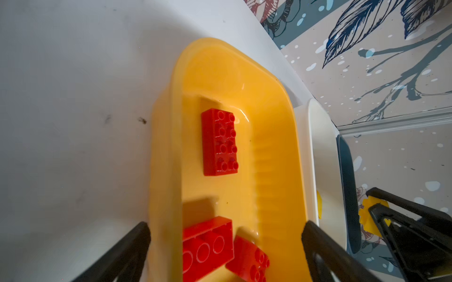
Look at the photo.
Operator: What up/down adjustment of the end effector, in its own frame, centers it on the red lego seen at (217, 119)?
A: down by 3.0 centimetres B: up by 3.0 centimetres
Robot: B
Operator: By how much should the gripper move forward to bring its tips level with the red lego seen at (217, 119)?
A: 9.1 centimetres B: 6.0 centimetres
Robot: A
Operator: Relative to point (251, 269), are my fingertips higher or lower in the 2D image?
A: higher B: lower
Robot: A
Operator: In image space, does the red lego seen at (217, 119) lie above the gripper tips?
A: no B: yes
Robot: B
